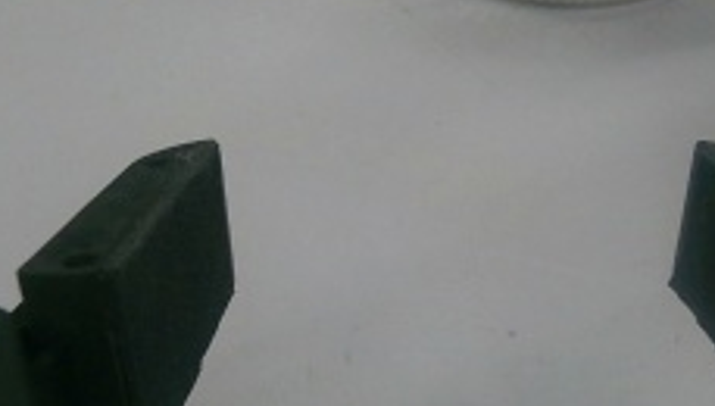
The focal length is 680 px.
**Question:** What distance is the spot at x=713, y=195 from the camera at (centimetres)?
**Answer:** 9.6cm

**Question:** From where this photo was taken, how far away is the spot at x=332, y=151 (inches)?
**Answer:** 9.1in

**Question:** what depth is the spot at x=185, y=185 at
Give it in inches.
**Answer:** 3.8in

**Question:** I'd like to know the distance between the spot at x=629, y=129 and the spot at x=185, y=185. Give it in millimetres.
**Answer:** 187mm

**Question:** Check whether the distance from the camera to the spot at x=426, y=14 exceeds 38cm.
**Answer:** No

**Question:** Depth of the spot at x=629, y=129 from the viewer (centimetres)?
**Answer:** 23.7cm

